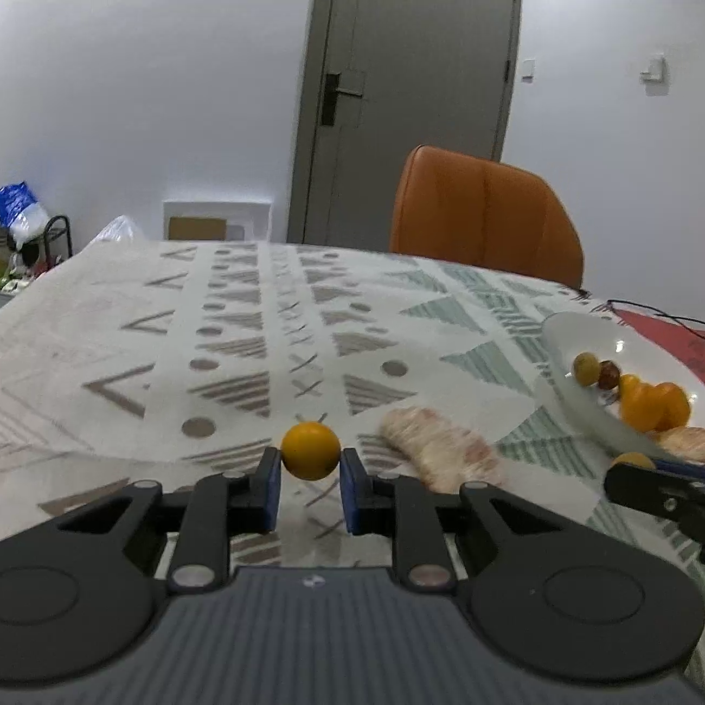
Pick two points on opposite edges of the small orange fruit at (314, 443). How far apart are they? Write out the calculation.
Actual size ≈ 2.3 cm
Edges: (294, 475), (326, 426)
Size in pixels = sqrt((326 - 294)^2 + (475 - 426)^2) = 59 px
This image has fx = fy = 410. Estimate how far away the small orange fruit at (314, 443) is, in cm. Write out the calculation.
Depth = focal length * actual size / size in pixels = 410 * 2.3 / 59 = 16.0 cm
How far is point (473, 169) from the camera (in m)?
0.713
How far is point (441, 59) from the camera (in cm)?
124.2
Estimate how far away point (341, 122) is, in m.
1.392
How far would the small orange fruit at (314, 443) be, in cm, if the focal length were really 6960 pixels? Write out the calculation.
Depth = focal length * actual size / size in pixels = 6960 * 2.3 / 59 = 271.3 cm
